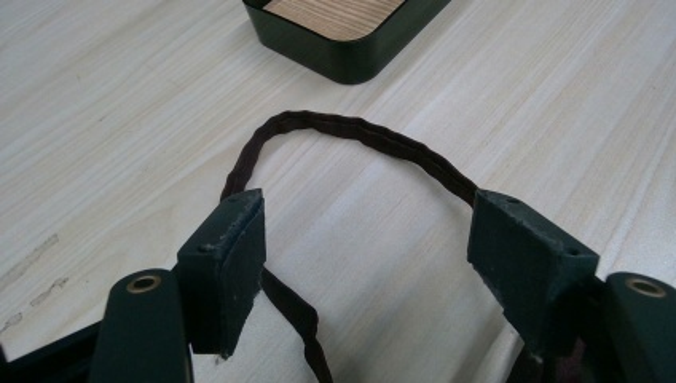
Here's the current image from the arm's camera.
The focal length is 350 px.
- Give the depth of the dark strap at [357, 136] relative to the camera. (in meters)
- Around 0.183 meters
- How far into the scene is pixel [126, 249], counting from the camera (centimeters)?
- Around 17.0 centimeters
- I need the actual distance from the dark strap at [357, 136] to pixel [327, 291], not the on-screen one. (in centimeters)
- Around 8.1 centimeters
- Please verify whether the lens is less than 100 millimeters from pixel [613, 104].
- No
